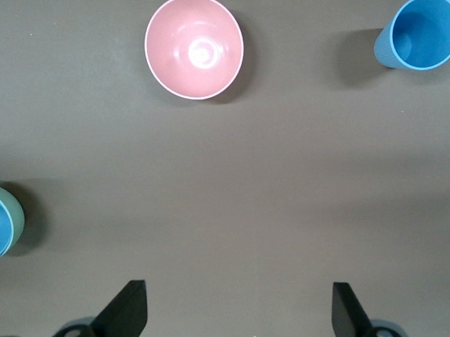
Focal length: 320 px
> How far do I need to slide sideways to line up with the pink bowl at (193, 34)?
My estimate is 8.9 cm left.
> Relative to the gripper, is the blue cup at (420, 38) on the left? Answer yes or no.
No.
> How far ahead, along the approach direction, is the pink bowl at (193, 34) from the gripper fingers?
Something like 32.5 cm.
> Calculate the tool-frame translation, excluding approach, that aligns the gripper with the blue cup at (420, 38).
Shift 23.4 cm right and 21.7 cm up.
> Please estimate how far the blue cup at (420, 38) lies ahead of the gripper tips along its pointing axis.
Roughly 30.1 cm.
